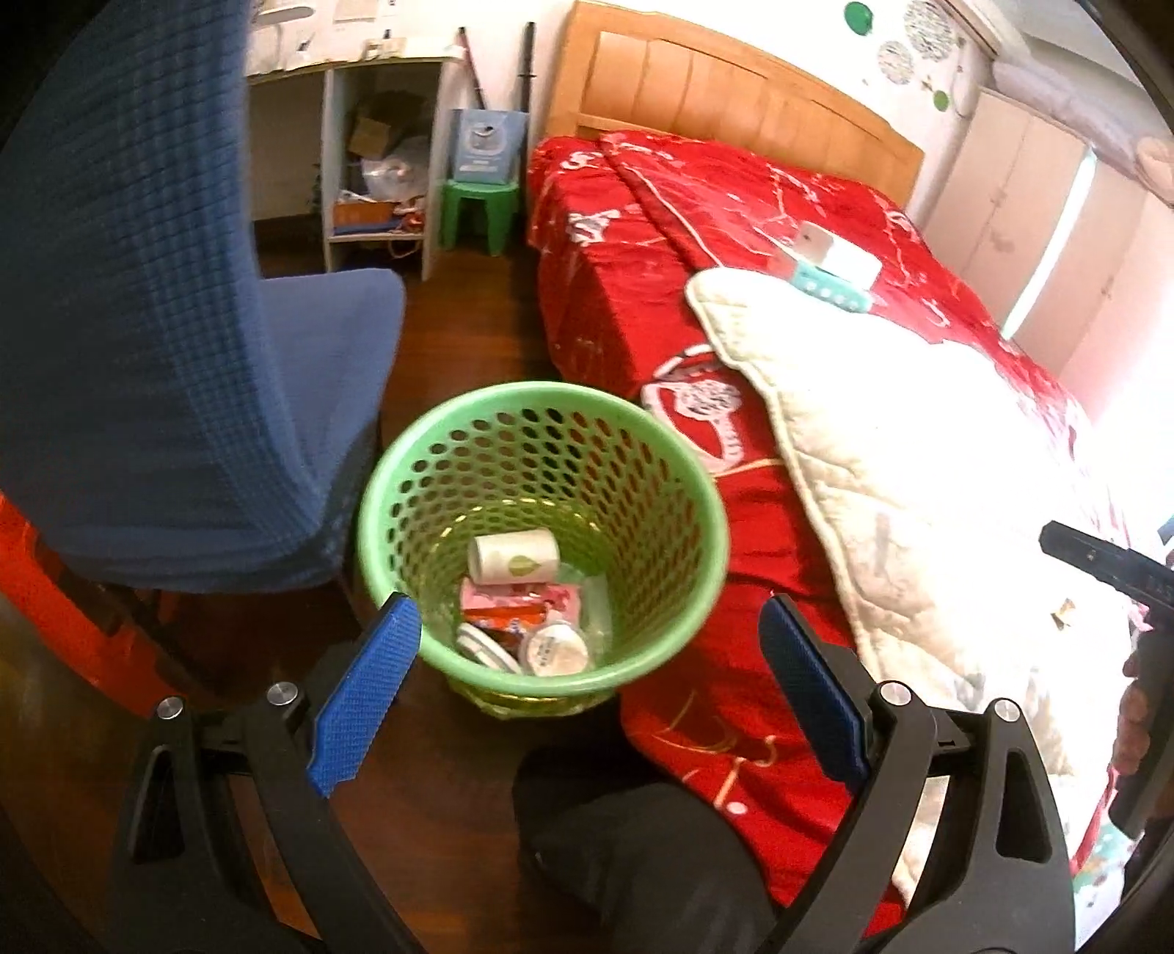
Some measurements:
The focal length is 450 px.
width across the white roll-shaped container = 2 inches
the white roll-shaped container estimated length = 4 inches
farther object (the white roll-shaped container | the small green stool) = the small green stool
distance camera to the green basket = 15 inches
